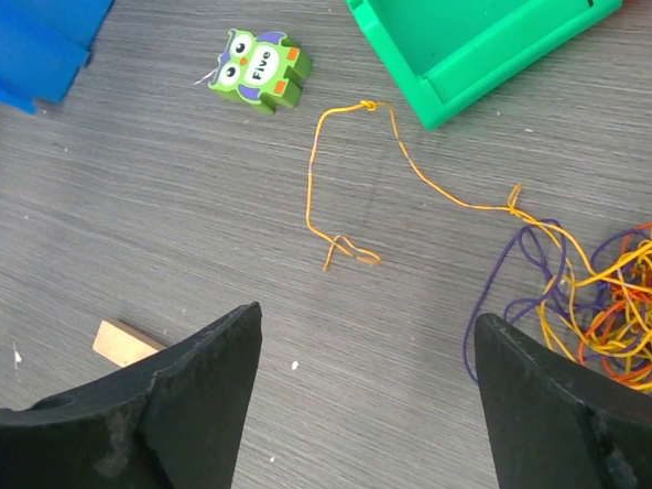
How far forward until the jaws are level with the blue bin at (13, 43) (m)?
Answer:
0.299 metres
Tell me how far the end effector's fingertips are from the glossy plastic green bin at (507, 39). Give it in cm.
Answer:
18.4 centimetres
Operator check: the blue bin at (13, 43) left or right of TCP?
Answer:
Left
